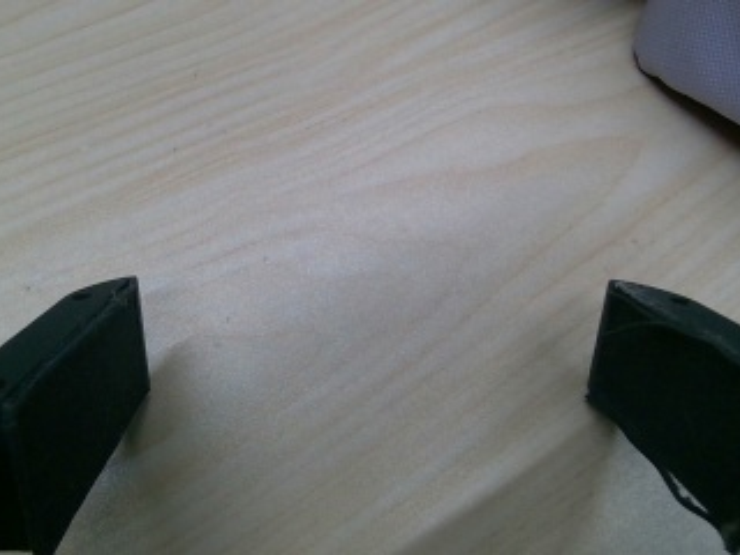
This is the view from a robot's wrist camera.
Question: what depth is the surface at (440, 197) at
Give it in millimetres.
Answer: 121

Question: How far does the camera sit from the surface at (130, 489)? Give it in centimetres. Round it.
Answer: 9

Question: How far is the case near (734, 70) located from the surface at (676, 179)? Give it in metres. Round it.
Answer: 0.03

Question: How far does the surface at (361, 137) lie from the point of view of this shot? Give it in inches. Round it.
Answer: 5

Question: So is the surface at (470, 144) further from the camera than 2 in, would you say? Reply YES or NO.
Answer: YES

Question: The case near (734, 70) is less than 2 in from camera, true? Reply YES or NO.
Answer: NO

